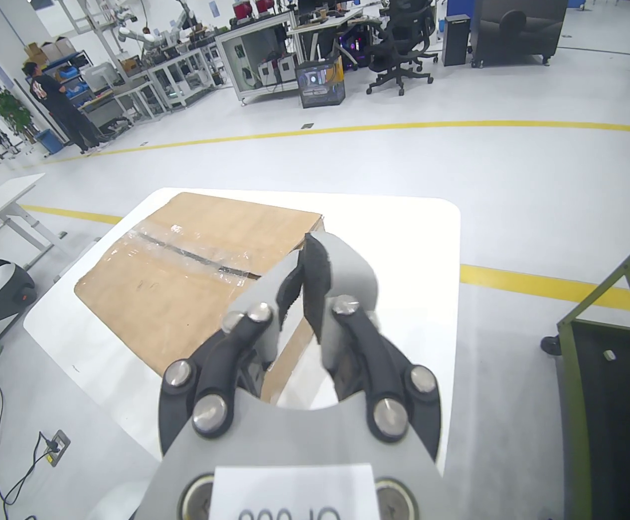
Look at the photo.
Of pixel 55,53 and pixel 74,477, the one with the larger depth is pixel 55,53.
The camera is separated from pixel 99,312 by 28.6 centimetres.
The z-distance from the camera to pixel 40,374 is 114.1 centimetres.
Depth-wise, of pixel 410,139 and pixel 121,265, the nearer is pixel 121,265.
The z-distance from the camera to pixel 501,266 is 107.2 centimetres.
Going straight from pixel 40,374 to pixel 121,265 covers 160.2 centimetres.
The actual distance between pixel 74,477 and pixel 410,139 is close to 272.4 centimetres.
